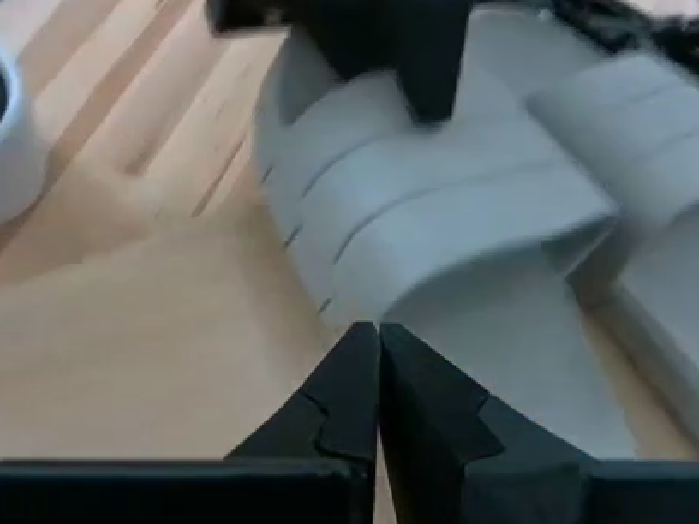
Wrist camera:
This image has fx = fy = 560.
Q: Which one is more distant from the lens: the spot at (5, 365) or the spot at (514, 432)?
[A] the spot at (514, 432) [B] the spot at (5, 365)
A: [B] the spot at (5, 365)
Q: In this picture, how far from the camera is the spot at (449, 451)?
[A] 10.2 centimetres [B] 6.3 centimetres
A: [B] 6.3 centimetres
Q: How far off is the spot at (122, 96) from whoever took this picture?
[A] 23.2 centimetres [B] 37.8 centimetres [C] 61.8 centimetres
A: [B] 37.8 centimetres
